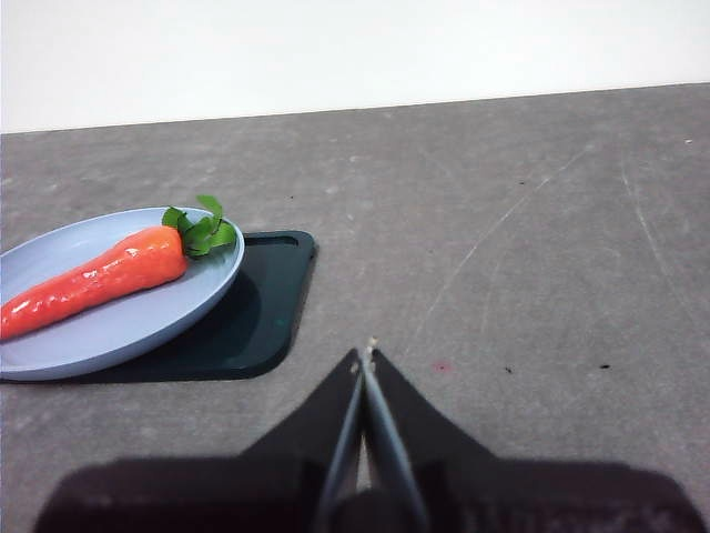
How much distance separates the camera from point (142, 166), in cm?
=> 61.8 cm
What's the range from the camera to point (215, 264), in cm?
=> 38.3 cm
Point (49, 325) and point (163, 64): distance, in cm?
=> 51.6 cm
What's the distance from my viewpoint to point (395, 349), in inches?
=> 12.1 in
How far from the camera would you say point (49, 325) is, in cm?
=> 34.0 cm
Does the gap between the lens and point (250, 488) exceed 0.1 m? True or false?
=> False
